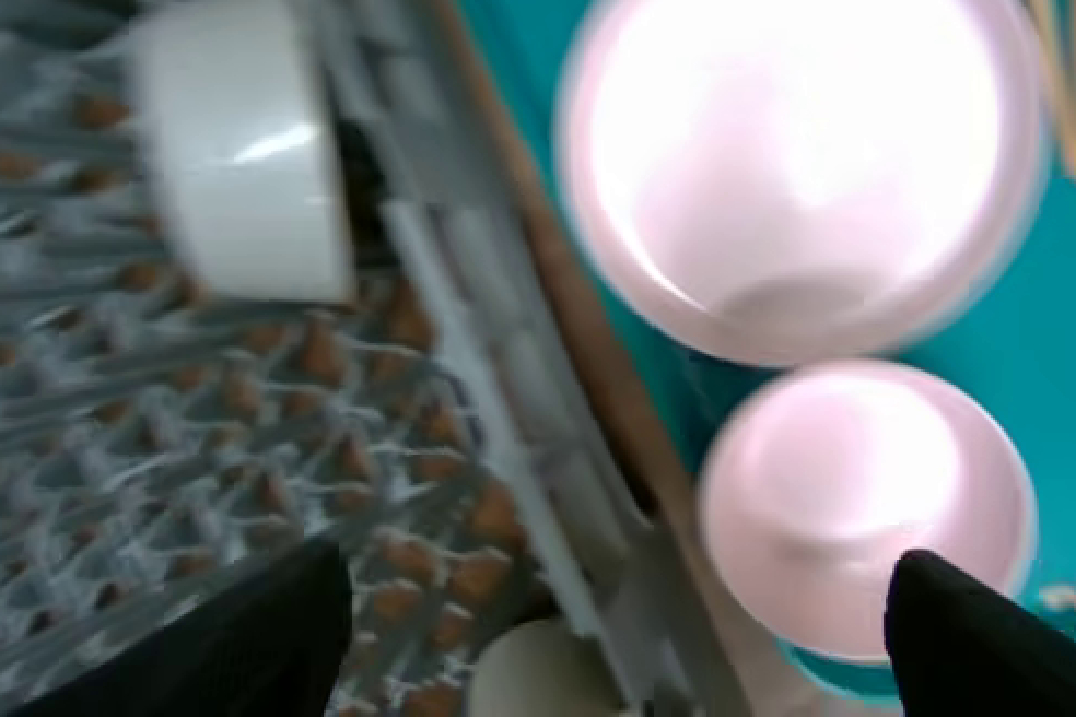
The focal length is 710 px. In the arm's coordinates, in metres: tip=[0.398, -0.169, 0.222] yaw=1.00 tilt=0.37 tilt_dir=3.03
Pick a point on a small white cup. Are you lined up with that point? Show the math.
Small white cup: at (248, 138)
Spot straight below the gripper: (703, 345)
Offset right in the picture ≈ -0.129 m
Offset up in the picture ≈ 0.074 m
Picture right, in the arm's axes = (cos(yaw), sin(yaw)) = (cos(1.00), sin(1.00)) = (0.540, 0.841)
Picture up, in the arm's axes = (-sin(yaw), cos(yaw)) = (-0.841, 0.540)
Move = offset right × picture right + offset up × picture up = -0.129 × (0.540, 0.841) + 0.074 × (-0.841, 0.540) = (-0.132, -0.069) m
Goal = tip + move = (0.398, -0.169) + (-0.132, -0.069) = (0.266, -0.238) m
Distance to move = √((-0.132)² + (-0.069)²) = 0.149 m
Lined up (within 0.02 m)? 0.149 ≥ 0.02, so no
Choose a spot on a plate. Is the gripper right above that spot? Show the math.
Plate: at (808, 138)
Spot straight below the gripper: (703, 345)
Offset right in the picture ≈ 0.041 m
Offset up in the picture ≈ 0.087 m
Picture right, in the arm's axes = (cos(yaw), sin(yaw)) = (cos(1.00), sin(1.00)) = (0.540, 0.841)
Picture up, in the arm's axes = (-sin(yaw), cos(yaw)) = (-0.841, 0.540)
Move = offset right × picture right + offset up × picture up = 0.041 × (0.540, 0.841) + 0.087 × (-0.841, 0.540) = (-0.051, 0.081) m
Goal = tip + move = (0.398, -0.169) + (-0.051, 0.081) = (0.347, -0.088) m
Distance to move = √((-0.051)² + 0.081²) = 0.096 m
Lined up (within 0.02 m)? 0.096 ≥ 0.02, so no
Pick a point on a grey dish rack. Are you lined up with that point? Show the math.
Grey dish rack: at (97, 433)
Spot straight below the gripper: (703, 345)
Offset right in the picture ≈ -0.314 m
Offset up in the picture ≈ -0.059 m
Picture right, in the arm's axes = (cos(yaw), sin(yaw)) = (cos(1.00), sin(1.00)) = (0.540, 0.841)
Picture up, in the arm's axes = (-sin(yaw), cos(yaw)) = (-0.841, 0.540)
Move = offset right × picture right + offset up × picture up = -0.314 × (0.540, 0.841) + (-0.059) × (-0.841, 0.540) = (-0.120, -0.296) m
Goal = tip + move = (0.398, -0.169) + (-0.120, -0.296) = (0.278, -0.465) m
Distance to move = √((-0.120)² + (-0.296)²) = 0.319 m
Lined up (within 0.02 m)? 0.319 ≥ 0.02, so no
